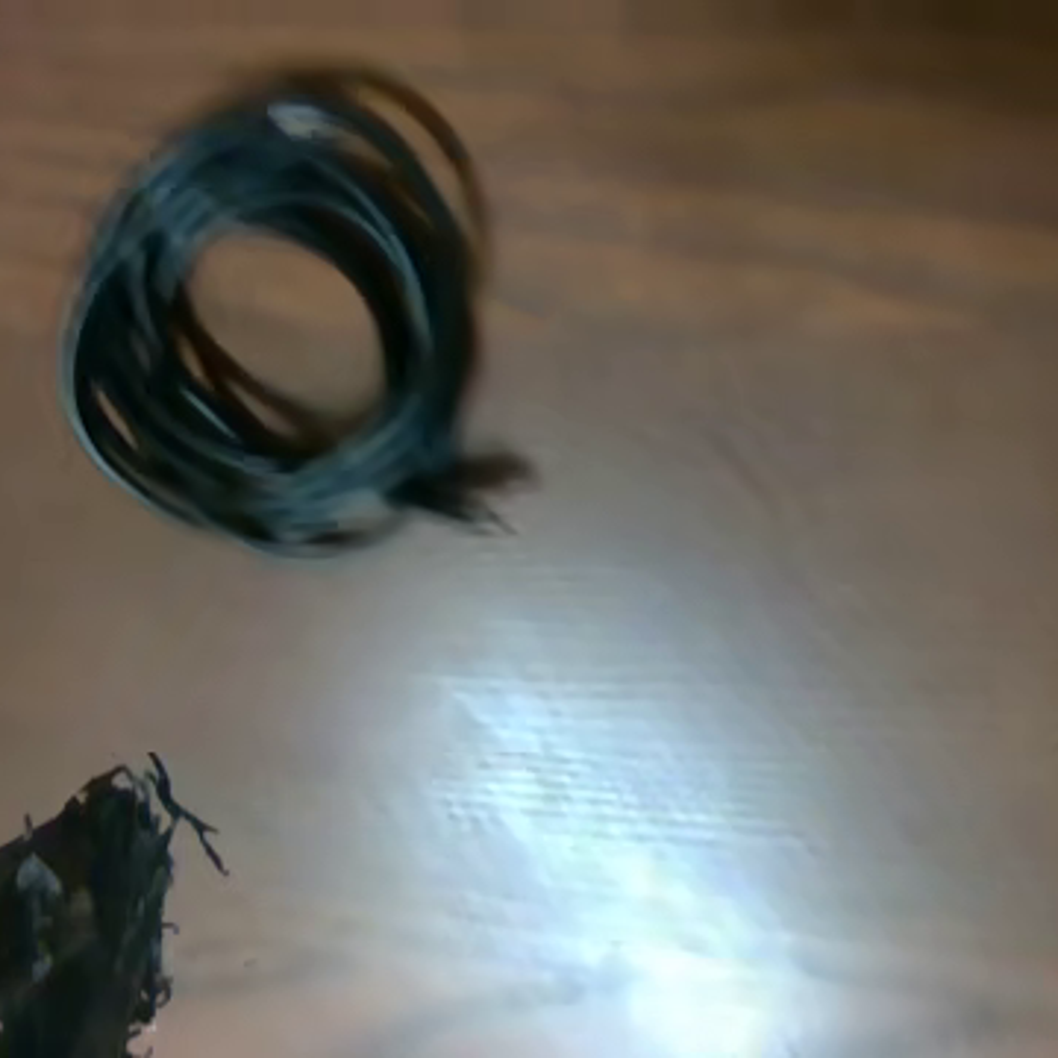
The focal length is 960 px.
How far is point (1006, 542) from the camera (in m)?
0.231
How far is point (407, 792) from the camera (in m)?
0.263
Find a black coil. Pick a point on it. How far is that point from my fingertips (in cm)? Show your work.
Where the fingertips would meet: at (608, 874), depth ~ 9.5 cm
Black coil: at (289, 166), depth ~ 23.6 cm
Ahead = object depth - fingertip depth = 23.6 - 9.5 = 14.1 cm
Right of the fingertips ~ -7.9 cm
Down from the fingertips ~ -12.4 cm
Straight-line distance = sqrt(ahead**2 + right**2 + down**2) = sqrt(14.1**2 + (-7.9)**2 + (-12.4)**2) = 20.4 cm
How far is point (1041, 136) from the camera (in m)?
0.214
